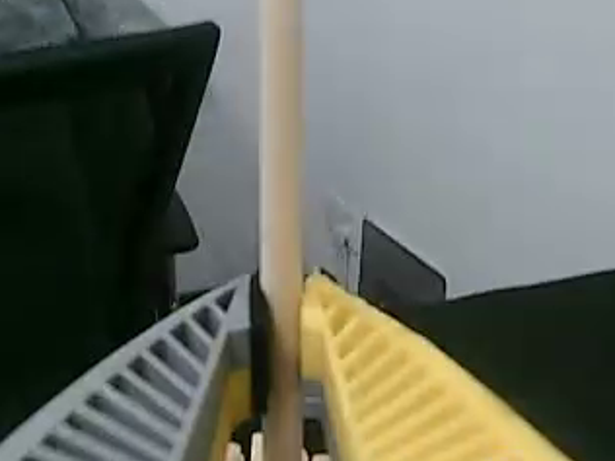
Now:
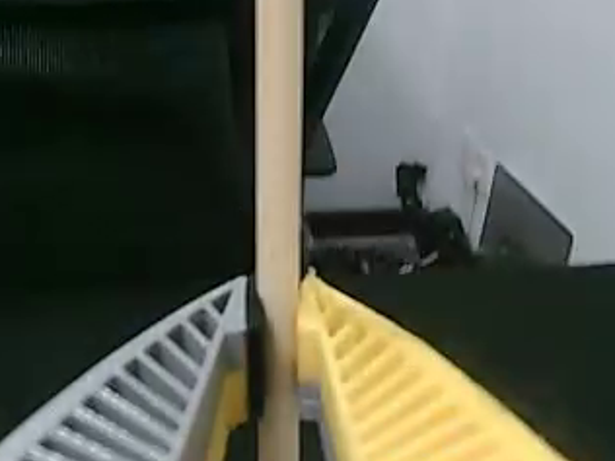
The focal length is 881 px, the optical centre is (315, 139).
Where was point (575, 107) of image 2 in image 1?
[429, 155]
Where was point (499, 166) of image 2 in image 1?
[366, 221]
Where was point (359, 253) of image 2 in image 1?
hidden
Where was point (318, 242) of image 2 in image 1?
hidden
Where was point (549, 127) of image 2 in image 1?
[408, 177]
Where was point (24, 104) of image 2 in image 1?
out of view
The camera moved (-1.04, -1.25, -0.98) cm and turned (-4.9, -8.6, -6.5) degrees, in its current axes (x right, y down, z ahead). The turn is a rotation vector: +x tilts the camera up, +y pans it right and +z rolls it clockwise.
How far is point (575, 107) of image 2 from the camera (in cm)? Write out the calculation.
In image 1: (429, 155)
Lens distortion: small
With the camera's turn undone = (429, 155) rotated by (4.9, 8.6, 6.5) degrees = (569, 100)
Disparity in y = 100 − 107 = -7 px, too small to triangulate
Estimated depth ≈ 134.4 cm
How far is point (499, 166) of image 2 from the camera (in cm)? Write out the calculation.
In image 1: (366, 221)
Lens distortion: small
With the camera's turn undone = (366, 221) rotated by (4.9, 8.6, 6.5) degrees = (495, 159)
Disparity in y = 159 − 166 = -7 px, too small to triangulate
Estimated depth ≈ 159.0 cm
